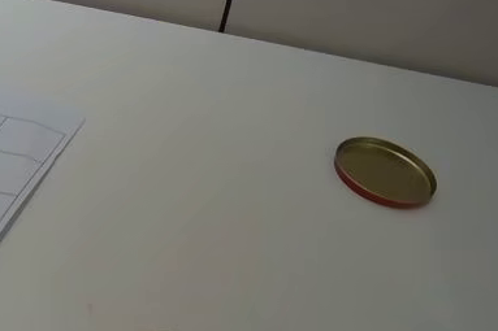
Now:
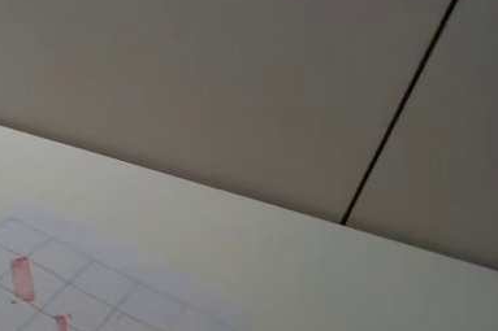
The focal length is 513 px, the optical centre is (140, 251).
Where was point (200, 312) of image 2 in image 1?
[30, 124]
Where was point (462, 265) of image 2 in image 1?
[337, 58]
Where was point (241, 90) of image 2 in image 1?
out of view
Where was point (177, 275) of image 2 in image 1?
[3, 91]
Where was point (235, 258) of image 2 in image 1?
[76, 69]
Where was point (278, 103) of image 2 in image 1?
out of view
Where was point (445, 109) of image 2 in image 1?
out of view
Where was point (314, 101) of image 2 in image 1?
out of view
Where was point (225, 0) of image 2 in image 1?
out of view
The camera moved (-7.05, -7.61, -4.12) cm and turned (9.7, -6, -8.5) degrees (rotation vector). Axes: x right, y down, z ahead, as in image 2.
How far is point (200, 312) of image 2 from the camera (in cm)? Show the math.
Same point in image 1: (30, 124)
Lens distortion: small
Without the rotation = (30, 124) rotated by (-9.7, 6, 8.5) degrees = (100, 204)
Shift in y = 204 − 312 = -108 px
Pixels from centre = 204 − 251 = -47 px
Depth = (focal length × move down − pixels from centre × move ahead) / shift = (513 × (-7.61) − (-47) × (-4.12)) / (-108) = (-3903.93 − 193.64) / (-108) = -4097.57 / (-108) = 37.9 cm
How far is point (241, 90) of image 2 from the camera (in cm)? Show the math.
Same point in image 1: out of view, so can't triangulate
Depth ≈ 46.1 cm
